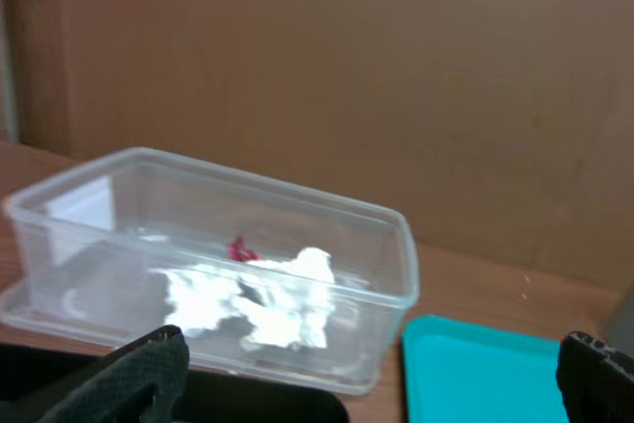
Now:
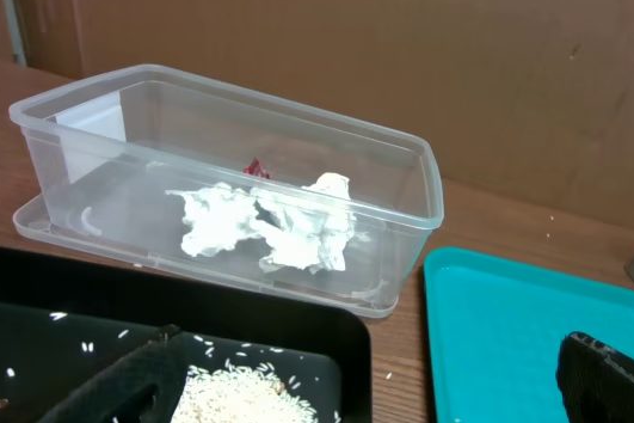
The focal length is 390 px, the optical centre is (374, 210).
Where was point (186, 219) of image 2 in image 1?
[169, 299]
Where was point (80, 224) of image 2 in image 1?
[63, 308]
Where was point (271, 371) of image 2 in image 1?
out of view
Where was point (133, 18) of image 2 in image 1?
[125, 99]
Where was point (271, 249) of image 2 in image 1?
[253, 327]
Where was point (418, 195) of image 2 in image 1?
[395, 271]
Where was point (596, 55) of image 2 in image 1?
[555, 130]
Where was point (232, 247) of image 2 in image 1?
[214, 327]
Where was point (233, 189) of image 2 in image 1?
[217, 268]
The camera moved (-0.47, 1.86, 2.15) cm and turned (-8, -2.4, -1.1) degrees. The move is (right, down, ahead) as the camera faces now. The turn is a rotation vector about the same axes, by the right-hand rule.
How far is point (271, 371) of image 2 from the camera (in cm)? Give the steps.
In image 1: out of view, so can't triangulate
Depth by eye: about 26.3 cm
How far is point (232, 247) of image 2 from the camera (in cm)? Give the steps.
In image 1: (214, 327)
Lens distortion: small
Corrected for the turn = (214, 327) rotated by (8, 2.4, 1.1) degrees = (236, 266)
Shift in y = 266 - 247 = 19 px
Pixels from centre = 266 - 210 = 56 px
Depth = (focal length * move down - pixels from centre * move ahead) / shift = (390 * 1.86 - 56 * 2.15) / 19 = (725.4 - 120.4) / 19 = 605 / 19 = 31.8 cm
